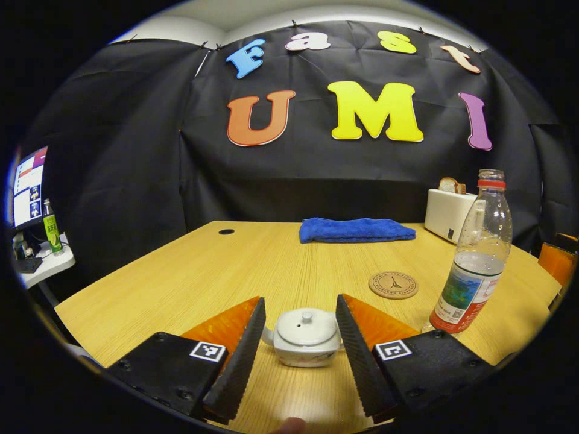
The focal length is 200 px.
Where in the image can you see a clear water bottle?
[476,259]

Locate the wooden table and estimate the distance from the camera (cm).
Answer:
(208, 271), 33.9 cm

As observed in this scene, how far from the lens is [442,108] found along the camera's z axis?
1.435ft

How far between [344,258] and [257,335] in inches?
12.68

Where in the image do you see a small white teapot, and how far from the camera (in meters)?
[305, 339], 0.104 meters

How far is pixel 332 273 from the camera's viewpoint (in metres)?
0.331

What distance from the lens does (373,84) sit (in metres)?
0.514

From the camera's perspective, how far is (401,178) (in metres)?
0.564

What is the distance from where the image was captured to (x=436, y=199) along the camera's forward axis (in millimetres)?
463

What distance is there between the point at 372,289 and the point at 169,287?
1.120 ft

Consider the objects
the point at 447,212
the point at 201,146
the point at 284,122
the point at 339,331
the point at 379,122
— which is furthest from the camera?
the point at 201,146

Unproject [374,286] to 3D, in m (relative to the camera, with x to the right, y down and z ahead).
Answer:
(0.134, 0.126, 0.266)

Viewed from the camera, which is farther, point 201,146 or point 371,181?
point 201,146

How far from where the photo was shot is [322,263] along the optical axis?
37.5 cm

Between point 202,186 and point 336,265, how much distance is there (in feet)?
2.307

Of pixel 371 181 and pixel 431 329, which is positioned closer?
pixel 431 329

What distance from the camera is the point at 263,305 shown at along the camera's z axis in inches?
5.03

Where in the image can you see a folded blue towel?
[356,229]

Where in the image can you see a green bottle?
(49, 228)

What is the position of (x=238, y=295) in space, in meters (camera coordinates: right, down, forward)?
(-0.081, 0.137, 0.268)

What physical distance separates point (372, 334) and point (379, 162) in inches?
24.93

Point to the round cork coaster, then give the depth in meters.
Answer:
[393, 284], 0.260 meters

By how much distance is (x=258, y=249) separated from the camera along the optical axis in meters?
0.455
